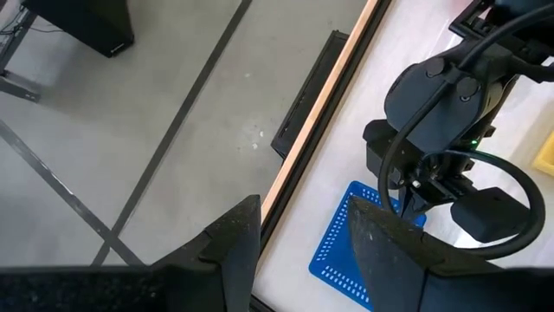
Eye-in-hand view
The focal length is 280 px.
Left or right: where is the blue basket at (333, 267) relative to the jaws?
=> right
How much does the wrist need to advance for the fingertips to be even with the blue basket at (333, 267)? Use cm. Leave out the unit.
=> 26.7
